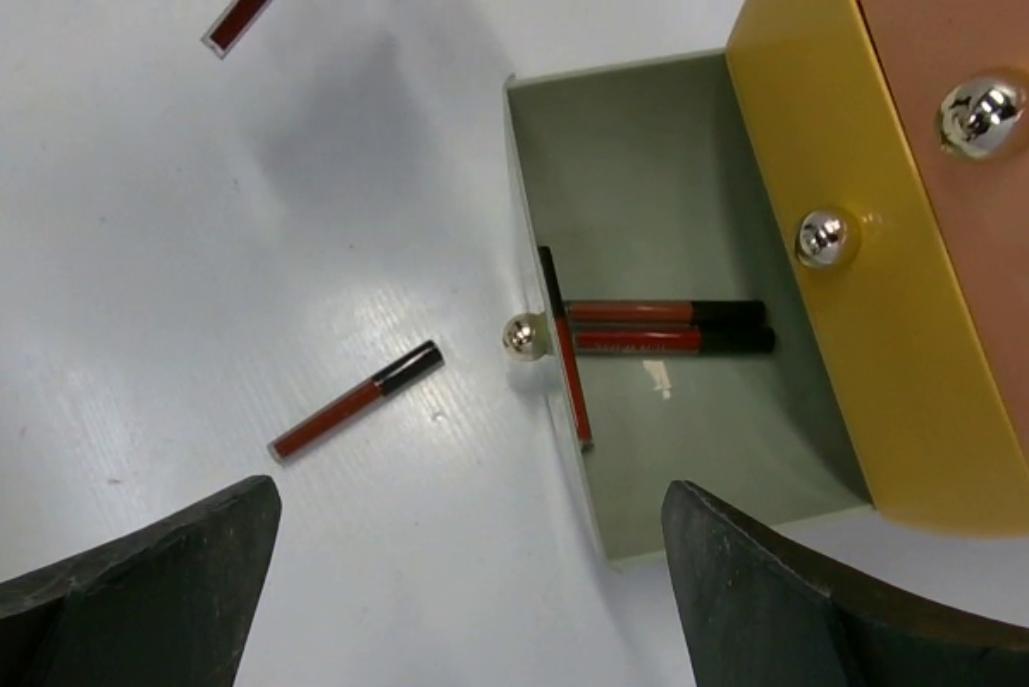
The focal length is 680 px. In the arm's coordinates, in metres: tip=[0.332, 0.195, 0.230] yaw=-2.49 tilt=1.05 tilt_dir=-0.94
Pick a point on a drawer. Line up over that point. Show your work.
Drawer: pixel (943, 43)
Spot straight below the gripper: (469, 517)
Offset right in the image ≈ 0.134 m
Offset up in the image ≈ 0.128 m
Image right, in the arm's axes = (cos(yaw), sin(yaw)) = (cos(-2.49), sin(-2.49)) = (-0.795, -0.606)
Image up, in the arm's axes = (-sin(yaw), cos(yaw)) = (0.606, -0.795)
Move = offset right * image right + offset up * image up = 0.134 * (-0.795, -0.606) + 0.128 * (0.606, -0.795) = (-0.029, -0.183) m
Target = tip + move = (0.332, 0.195) + (-0.029, -0.183) = (0.303, 0.012) m
Length of the move = sqrt((-0.029)^2 + (-0.183)^2) = 0.185 m
Lined up already (within 0.02 m)? 0.185 >= 0.02, so no
